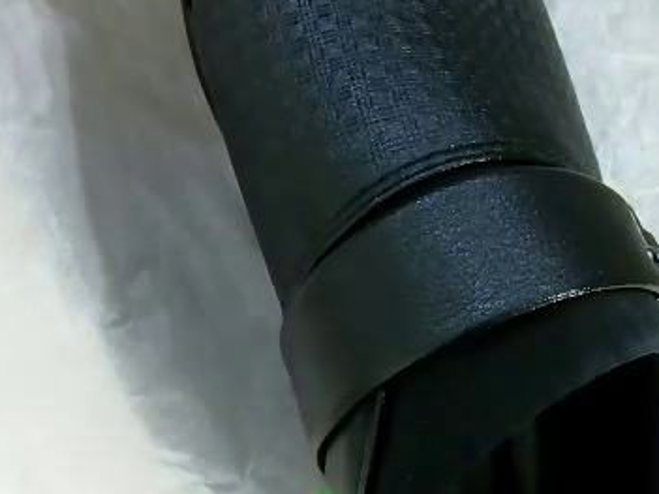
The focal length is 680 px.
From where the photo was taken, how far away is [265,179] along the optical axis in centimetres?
11.4

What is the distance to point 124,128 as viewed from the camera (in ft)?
0.46

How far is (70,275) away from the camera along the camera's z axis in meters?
0.15

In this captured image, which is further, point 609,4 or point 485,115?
point 609,4

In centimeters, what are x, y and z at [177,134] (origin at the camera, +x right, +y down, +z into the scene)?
(-3.3, -2.5, 14.5)

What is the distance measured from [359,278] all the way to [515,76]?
0.04 meters

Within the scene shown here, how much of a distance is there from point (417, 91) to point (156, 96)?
2.56 inches

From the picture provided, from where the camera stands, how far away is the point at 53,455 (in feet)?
0.60

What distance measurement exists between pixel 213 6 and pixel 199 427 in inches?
3.87

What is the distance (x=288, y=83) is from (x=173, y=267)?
0.06 metres

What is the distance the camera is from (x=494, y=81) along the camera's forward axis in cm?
10.7

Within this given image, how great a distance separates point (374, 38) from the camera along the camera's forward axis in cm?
10.6

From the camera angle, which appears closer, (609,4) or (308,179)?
(308,179)

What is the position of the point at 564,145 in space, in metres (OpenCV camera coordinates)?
(0.039, -0.017, 0.109)

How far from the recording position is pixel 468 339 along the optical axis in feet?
0.30

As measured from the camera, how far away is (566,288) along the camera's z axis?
92 millimetres

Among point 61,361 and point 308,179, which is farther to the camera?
point 61,361
